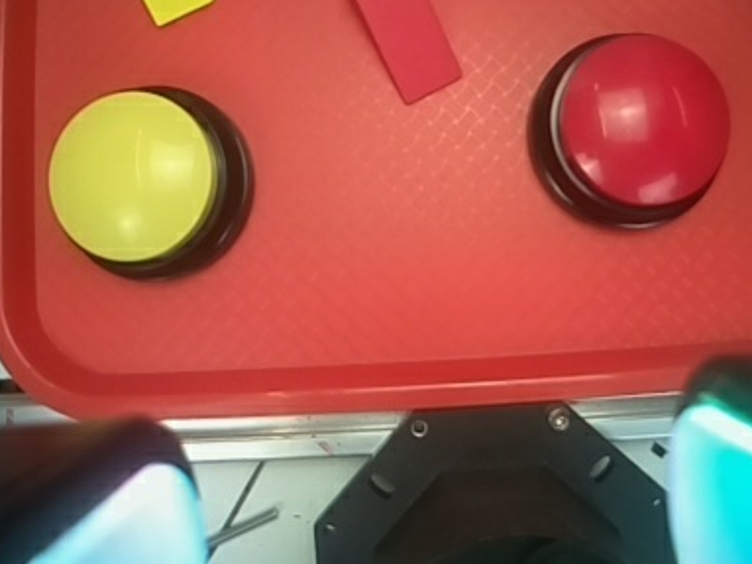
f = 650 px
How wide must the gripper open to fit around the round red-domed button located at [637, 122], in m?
0.08 m
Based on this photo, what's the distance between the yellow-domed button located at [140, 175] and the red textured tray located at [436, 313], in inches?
6 in
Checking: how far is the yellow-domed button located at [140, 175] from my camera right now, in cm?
26 cm
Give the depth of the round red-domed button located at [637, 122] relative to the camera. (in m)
0.27 m
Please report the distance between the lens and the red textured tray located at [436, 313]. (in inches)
12 in
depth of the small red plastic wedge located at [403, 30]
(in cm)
29 cm
